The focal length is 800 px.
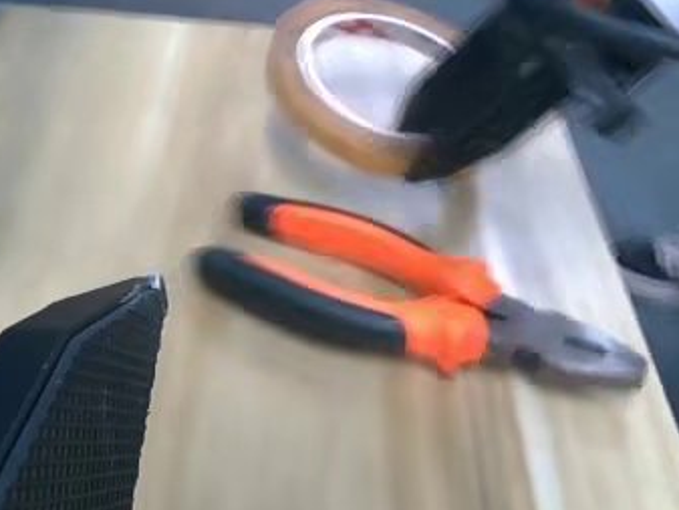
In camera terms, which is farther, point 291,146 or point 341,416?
point 291,146

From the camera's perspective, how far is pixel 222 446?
225 mm

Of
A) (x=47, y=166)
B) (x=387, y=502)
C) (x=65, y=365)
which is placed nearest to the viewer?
(x=65, y=365)

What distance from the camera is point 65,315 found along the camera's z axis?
3.26 inches

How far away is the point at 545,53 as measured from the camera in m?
0.239

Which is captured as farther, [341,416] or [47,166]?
[47,166]

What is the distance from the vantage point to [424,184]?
32.2 cm

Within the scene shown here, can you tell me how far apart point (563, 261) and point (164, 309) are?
0.743 feet

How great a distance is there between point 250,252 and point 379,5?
171 millimetres

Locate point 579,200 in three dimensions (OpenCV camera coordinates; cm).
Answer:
(10.1, -2.3, 33.0)

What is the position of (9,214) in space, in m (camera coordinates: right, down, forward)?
(-0.114, -0.014, 0.278)

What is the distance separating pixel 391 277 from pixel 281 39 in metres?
0.139

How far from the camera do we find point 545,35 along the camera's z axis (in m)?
0.232

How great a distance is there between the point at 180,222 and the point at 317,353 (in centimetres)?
7.4

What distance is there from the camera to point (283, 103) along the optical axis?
0.342 metres

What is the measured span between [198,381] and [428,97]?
5.43 inches

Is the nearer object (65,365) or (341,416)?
(65,365)

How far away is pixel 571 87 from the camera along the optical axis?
240 mm

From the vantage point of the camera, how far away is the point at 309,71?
34.5 centimetres

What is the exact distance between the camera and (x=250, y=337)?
25.5cm

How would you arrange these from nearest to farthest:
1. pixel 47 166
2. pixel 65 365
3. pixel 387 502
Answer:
1. pixel 65 365
2. pixel 387 502
3. pixel 47 166

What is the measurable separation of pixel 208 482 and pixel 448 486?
0.217ft

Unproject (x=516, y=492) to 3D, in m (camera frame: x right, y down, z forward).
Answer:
(0.050, 0.068, 0.226)
